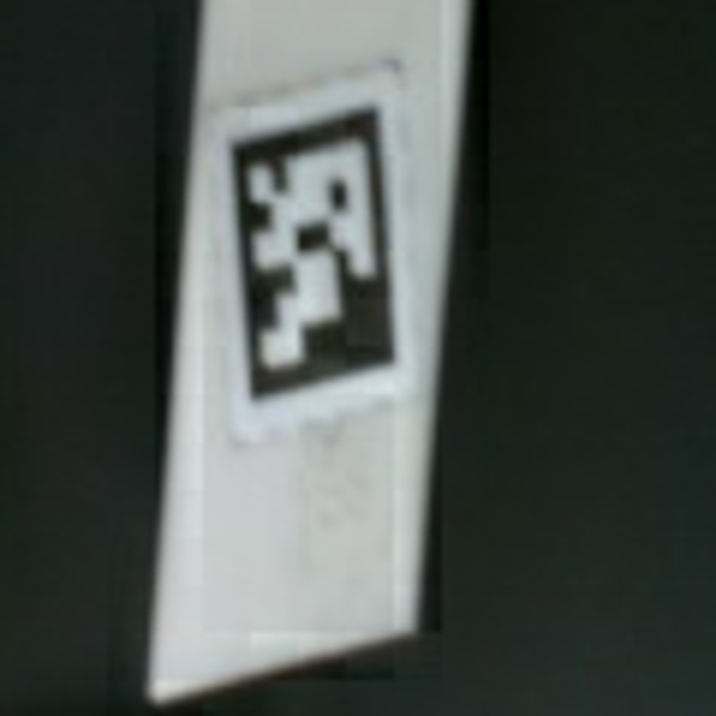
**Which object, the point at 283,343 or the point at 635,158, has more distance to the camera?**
The point at 635,158, I'd say.

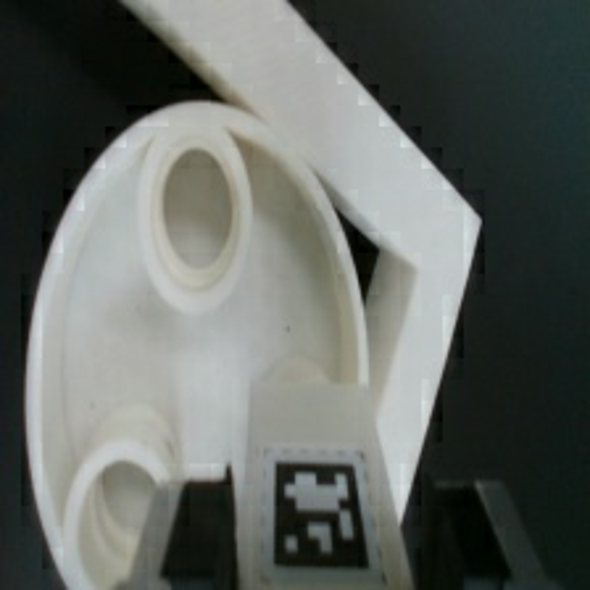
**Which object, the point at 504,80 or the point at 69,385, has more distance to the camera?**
The point at 504,80, I'd say.

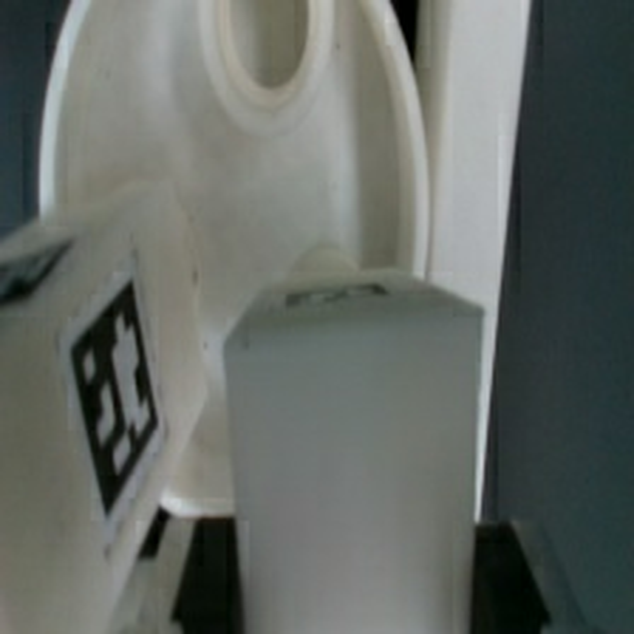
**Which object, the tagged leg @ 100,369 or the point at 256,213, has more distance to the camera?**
The point at 256,213, I'd say.

